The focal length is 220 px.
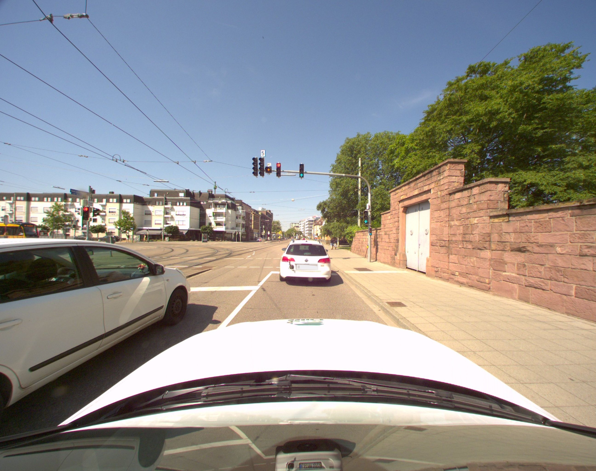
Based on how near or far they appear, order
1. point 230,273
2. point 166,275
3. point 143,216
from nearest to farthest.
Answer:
point 166,275
point 230,273
point 143,216

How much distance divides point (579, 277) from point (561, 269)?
277mm

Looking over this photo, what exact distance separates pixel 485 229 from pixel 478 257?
29.3 inches

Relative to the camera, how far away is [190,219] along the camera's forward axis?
64.8 m

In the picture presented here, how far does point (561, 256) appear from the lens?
401cm

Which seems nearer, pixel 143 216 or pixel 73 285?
pixel 73 285

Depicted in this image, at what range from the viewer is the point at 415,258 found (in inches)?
381

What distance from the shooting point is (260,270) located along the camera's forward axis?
33.3ft

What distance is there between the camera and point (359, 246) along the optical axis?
61.5 feet

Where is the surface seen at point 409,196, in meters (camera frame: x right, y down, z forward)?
(4.74, -1.62, 9.81)

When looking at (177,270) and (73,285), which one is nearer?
(73,285)

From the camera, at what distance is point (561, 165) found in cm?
1066

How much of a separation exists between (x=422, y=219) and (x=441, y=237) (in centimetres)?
200

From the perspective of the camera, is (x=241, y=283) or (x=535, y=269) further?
(x=241, y=283)

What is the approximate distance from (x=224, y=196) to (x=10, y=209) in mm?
56083

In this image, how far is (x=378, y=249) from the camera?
1406 centimetres

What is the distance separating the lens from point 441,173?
7.46 metres

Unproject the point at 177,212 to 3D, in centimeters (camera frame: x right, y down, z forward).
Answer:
(-3595, -613, 6438)

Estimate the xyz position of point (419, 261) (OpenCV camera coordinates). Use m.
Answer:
(4.92, 1.14, 9.33)

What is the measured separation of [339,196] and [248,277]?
16670 mm

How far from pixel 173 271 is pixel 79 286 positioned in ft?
5.36

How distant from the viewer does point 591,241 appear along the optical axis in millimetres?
3607

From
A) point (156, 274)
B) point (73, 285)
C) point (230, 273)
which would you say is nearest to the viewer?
point (73, 285)
